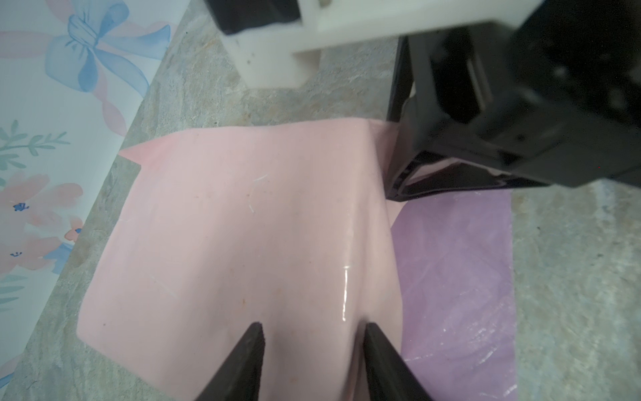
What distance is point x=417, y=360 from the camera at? It's 13.7 centimetres away.
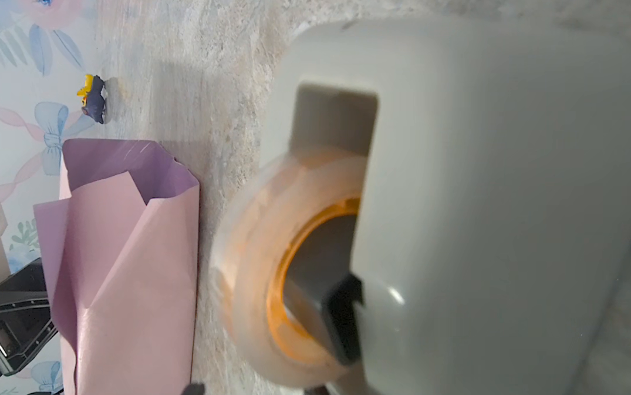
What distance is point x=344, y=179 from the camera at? It's 7.4 centimetres away.
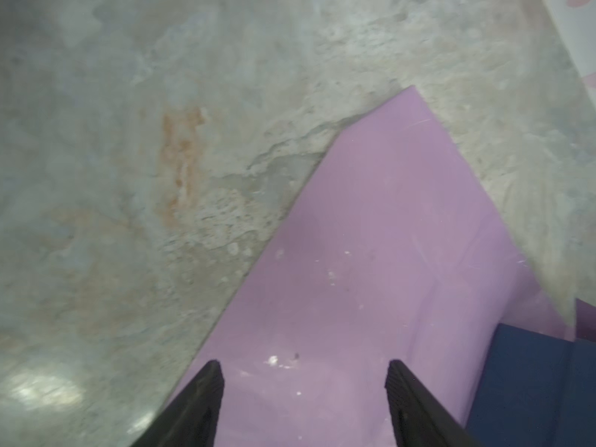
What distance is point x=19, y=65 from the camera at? It's 10.4 centimetres away.
